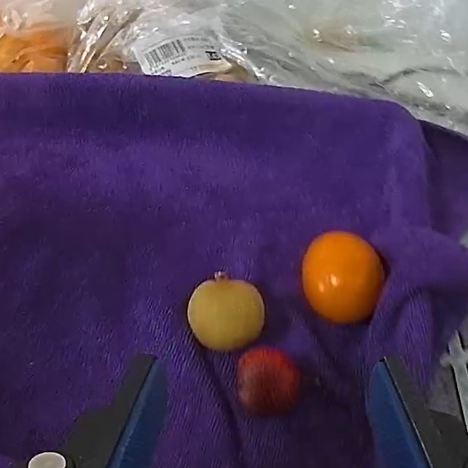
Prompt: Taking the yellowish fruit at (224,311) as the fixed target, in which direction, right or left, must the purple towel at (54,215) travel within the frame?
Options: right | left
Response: right

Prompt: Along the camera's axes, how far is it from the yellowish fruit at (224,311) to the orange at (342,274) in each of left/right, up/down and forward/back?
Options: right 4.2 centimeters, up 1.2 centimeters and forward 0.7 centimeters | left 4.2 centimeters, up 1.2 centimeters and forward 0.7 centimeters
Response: right 4.2 centimeters, up 1.2 centimeters and forward 0.7 centimeters

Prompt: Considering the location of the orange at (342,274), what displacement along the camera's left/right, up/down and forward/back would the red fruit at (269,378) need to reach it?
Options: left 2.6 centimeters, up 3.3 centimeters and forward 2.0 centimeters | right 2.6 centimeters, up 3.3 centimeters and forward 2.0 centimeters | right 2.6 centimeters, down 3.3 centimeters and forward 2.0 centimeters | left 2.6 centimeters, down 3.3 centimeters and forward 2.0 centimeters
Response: right 2.6 centimeters, up 3.3 centimeters and forward 2.0 centimeters

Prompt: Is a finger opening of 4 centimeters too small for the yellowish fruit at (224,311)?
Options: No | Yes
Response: No

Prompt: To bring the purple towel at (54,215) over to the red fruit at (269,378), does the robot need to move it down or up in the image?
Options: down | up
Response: down

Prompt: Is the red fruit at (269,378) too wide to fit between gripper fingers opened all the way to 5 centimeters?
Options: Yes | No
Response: No

